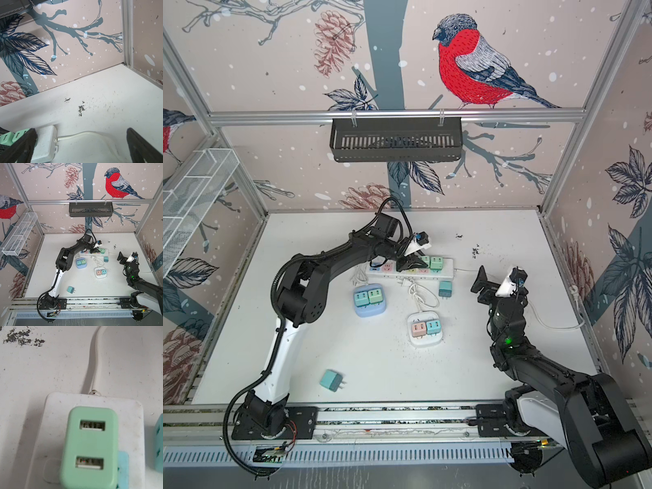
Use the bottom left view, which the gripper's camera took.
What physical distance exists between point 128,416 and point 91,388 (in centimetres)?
6.1

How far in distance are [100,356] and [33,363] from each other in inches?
2.84

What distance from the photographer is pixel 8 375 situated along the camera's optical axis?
0.217 m

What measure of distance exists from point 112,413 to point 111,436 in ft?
0.039

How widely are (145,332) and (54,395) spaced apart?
0.143m

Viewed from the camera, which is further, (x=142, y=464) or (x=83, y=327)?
(x=83, y=327)

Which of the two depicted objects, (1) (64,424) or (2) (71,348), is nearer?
(1) (64,424)

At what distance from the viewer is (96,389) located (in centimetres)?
20.3

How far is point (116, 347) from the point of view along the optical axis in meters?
0.231

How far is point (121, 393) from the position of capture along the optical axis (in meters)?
0.201

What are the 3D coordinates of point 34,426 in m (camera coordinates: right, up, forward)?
(-0.042, -0.016, 0.187)

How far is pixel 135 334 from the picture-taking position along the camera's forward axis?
24.0 centimetres

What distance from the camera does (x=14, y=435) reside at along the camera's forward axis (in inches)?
7.22

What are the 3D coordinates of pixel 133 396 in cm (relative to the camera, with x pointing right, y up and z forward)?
(5.1, 1.0, 19.9)

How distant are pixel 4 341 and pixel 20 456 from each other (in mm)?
134

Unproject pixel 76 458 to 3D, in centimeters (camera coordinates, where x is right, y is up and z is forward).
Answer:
(-0.2, -2.2, 9.4)

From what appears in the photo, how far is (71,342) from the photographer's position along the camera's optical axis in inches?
9.33

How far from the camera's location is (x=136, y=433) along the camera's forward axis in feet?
0.486

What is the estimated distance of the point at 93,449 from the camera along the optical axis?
95 millimetres

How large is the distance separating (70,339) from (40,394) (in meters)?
0.076
